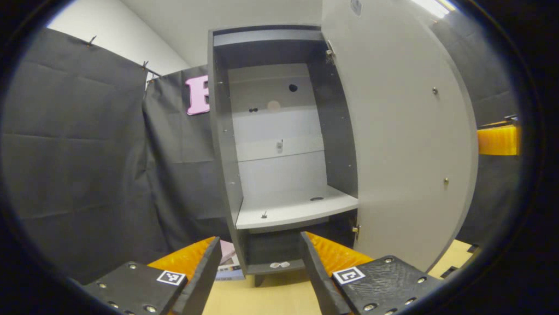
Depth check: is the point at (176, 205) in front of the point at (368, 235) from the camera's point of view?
nope
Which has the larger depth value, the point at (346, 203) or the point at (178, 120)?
the point at (178, 120)
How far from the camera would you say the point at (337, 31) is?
37.2 centimetres
